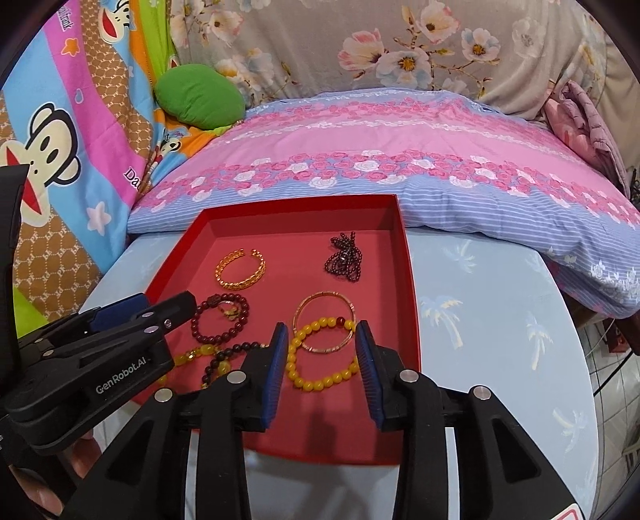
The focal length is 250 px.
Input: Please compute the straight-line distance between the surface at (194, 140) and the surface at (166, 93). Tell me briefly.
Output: They're about 22.0 centimeters apart.
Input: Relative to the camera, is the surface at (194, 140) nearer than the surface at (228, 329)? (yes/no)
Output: No.
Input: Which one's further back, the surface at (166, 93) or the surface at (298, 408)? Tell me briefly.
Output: It would be the surface at (166, 93).
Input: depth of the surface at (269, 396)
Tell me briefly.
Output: The depth is 7.6 centimeters.
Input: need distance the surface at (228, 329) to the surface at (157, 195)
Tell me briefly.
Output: Straight line: 38.0 centimeters.
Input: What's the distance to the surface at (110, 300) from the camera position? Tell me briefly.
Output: Somewhere near 27.3 centimeters.
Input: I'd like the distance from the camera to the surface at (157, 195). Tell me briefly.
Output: About 41.4 centimeters.
